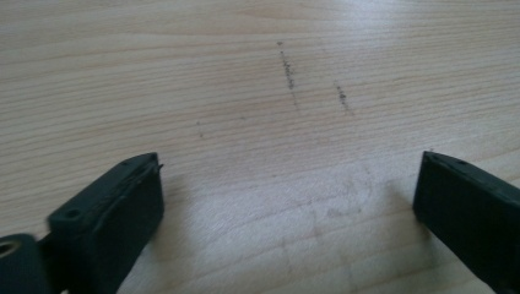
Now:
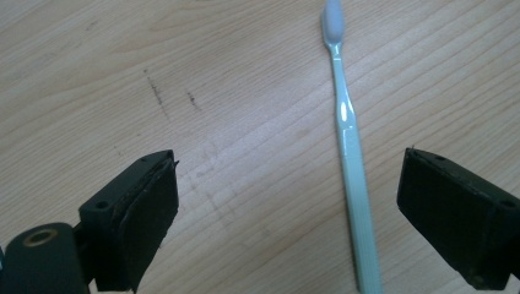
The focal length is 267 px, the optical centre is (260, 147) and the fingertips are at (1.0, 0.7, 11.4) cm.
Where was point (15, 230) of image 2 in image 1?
out of view
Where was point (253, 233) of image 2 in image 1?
out of view
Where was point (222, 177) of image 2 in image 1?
[375, 231]
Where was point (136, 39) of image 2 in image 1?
[278, 9]
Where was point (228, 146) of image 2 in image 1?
[393, 181]
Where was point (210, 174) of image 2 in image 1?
[353, 219]
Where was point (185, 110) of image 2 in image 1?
[329, 108]
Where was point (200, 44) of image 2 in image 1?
[366, 37]
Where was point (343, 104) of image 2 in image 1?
out of view
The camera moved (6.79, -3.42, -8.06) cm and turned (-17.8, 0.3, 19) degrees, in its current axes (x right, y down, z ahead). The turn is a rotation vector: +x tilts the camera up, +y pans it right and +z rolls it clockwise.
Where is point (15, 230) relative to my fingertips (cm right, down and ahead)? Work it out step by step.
In image 1: out of view, so can't triangulate
Depth ≈ 18.6 cm
Right of the camera ≈ -17.2 cm
Down from the camera ≈ 5.9 cm
Offset = (right, down, depth) - fingertips = (-17.2, 5.9, 18.6) - (1.0, 0.7, 11.4) = (-18.2, 5.2, 7.2) cm
If I closed now, would that point be between the fingertips? no
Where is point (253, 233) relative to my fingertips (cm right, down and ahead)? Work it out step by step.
In image 1: out of view, so can't triangulate
Depth ≈ 17.0 cm
Right of the camera = (x - centre x) × depth / focal length = (253 - 260) × 17.0 / 267 = -0.4 cm
Down from the camera = (y - centre y) × depth / focal length = (233 - 147) × 17.0 / 267 = 5.5 cm
Offset = (right, down, depth) - fingertips = (-0.4, 5.5, 17.0) - (1.0, 0.7, 11.4) = (-1.4, 4.8, 5.6) cm
If I closed now, would that point be between the fingertips? no
